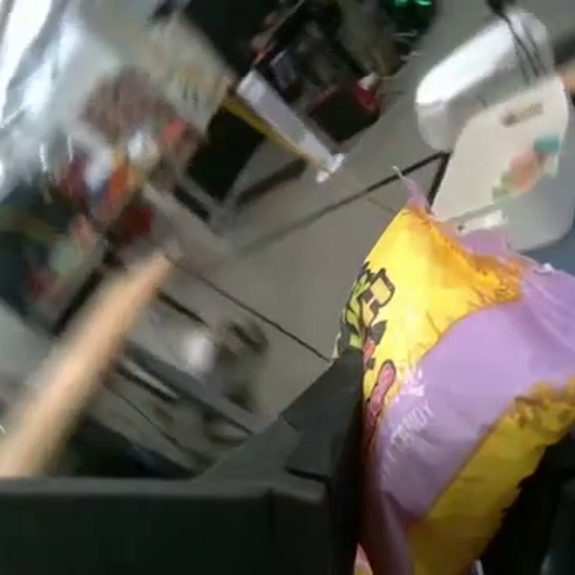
What's the sideways correction so the jaws line up with the packet @ <459, 384> in m? Answer in a sentence.
Answer:
The TCP must translate sideways to align with the packet @ <459, 384>, by 0.004 meters to the right.
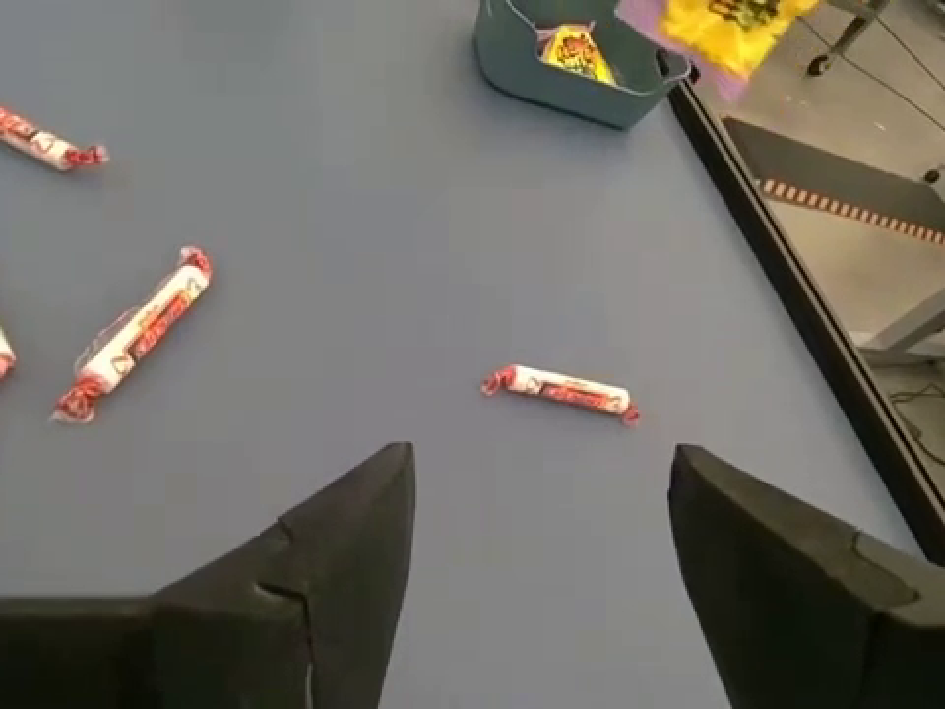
What's the sideways correction so the jaws line up with the teal bin @ <577, 58> in m? Answer in a sentence.
Answer:
The TCP must translate sideways to align with the teal bin @ <577, 58>, by 0.059 meters to the right.
